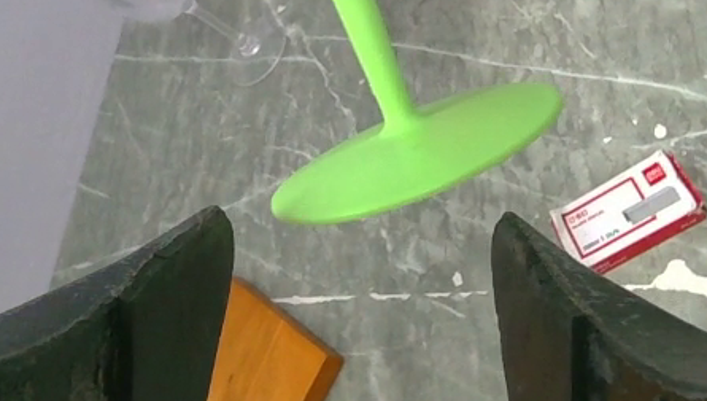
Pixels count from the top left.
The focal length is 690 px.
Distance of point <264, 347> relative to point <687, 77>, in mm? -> About 306 mm.
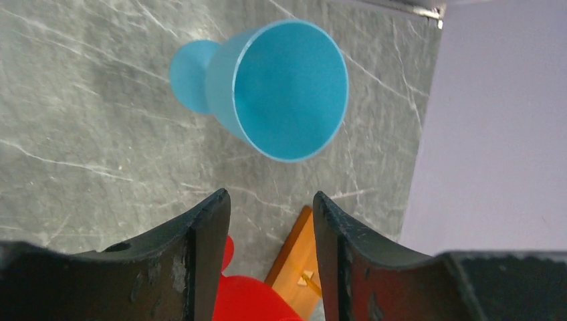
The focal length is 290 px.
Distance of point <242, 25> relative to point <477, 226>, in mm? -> About 503 mm.
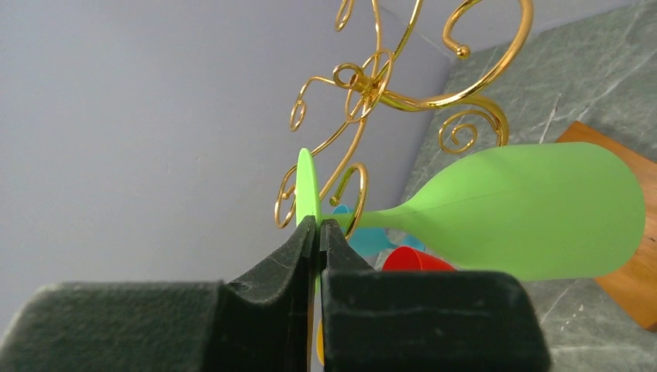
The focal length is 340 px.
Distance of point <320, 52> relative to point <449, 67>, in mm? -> About 308 mm.
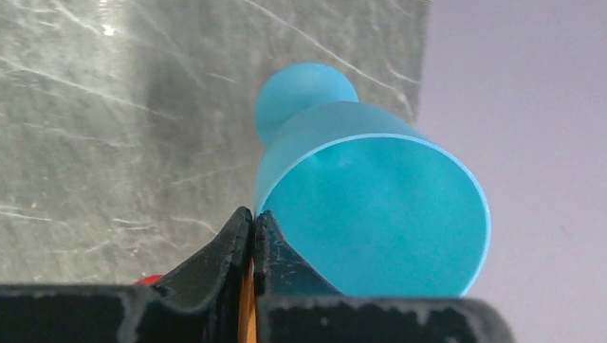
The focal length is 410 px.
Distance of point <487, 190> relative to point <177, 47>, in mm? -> About 454 mm.
